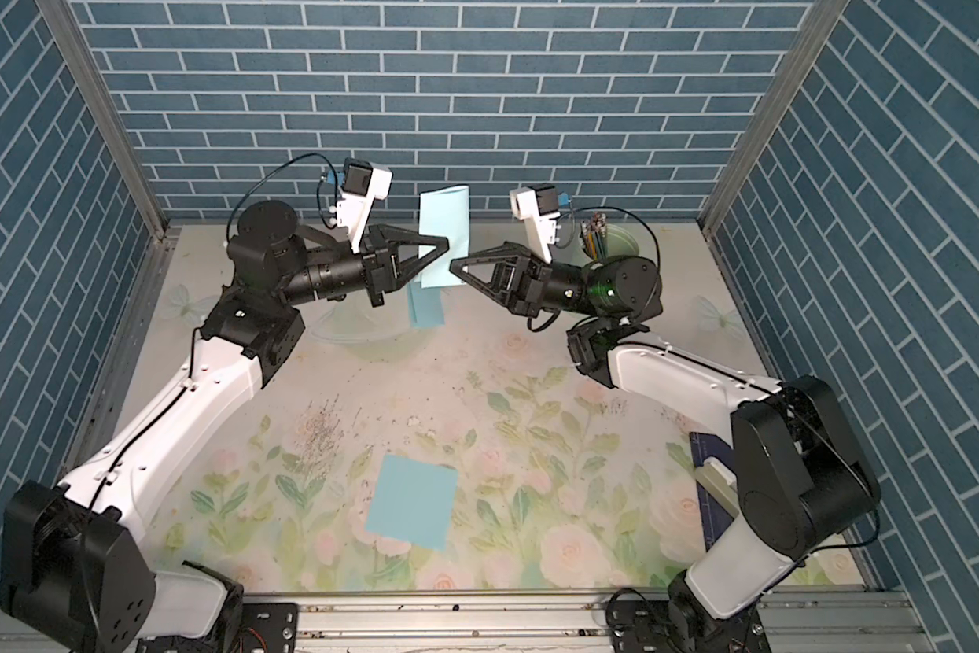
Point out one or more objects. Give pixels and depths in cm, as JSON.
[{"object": "aluminium base rail", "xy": [892, 633], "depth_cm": 77.0}, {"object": "coloured pencils in cup", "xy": [592, 232], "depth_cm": 98.1}]
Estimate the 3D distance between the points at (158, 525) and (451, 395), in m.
0.48
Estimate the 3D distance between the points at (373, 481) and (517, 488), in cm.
21.9
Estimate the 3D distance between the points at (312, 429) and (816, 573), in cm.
75.6
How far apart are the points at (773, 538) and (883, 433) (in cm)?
48.5
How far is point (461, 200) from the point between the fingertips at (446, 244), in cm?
5.2
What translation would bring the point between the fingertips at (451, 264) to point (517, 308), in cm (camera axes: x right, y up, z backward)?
7.2, -5.0, 2.0
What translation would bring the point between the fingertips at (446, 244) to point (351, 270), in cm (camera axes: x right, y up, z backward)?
-10.2, -2.9, 4.1
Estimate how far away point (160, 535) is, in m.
0.84
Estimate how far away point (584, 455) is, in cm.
91.2
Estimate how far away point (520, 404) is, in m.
0.97
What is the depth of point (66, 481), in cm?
43.3
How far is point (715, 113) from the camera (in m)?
1.06
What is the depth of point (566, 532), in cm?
84.1
